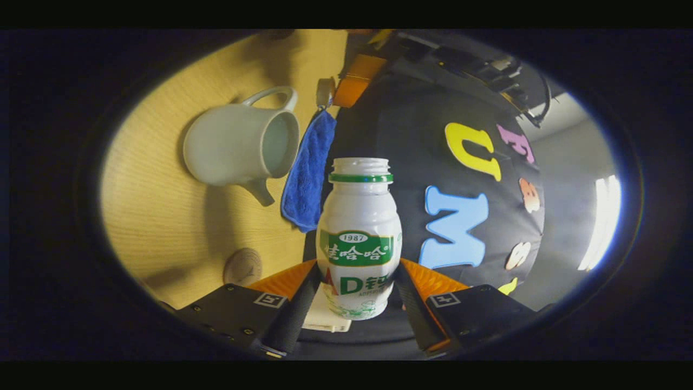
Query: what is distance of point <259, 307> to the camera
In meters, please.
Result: 0.056 meters.
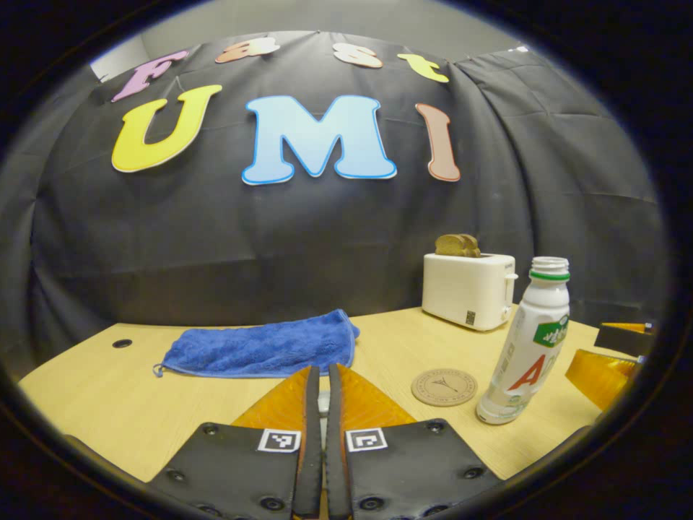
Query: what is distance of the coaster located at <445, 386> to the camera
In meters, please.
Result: 0.258 meters.
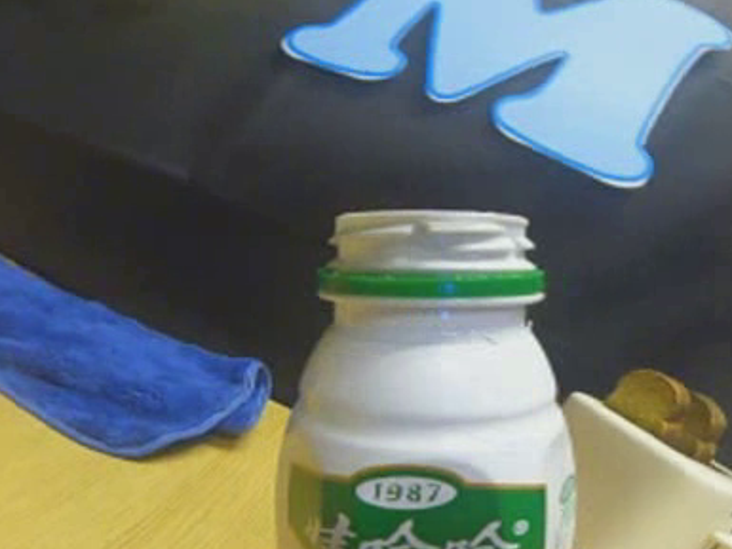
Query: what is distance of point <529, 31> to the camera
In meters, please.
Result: 0.490 meters.
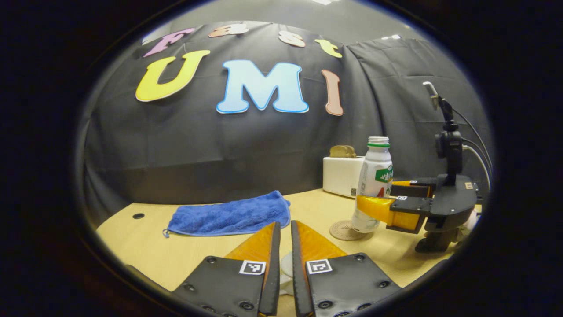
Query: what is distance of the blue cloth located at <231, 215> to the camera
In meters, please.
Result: 0.347 meters.
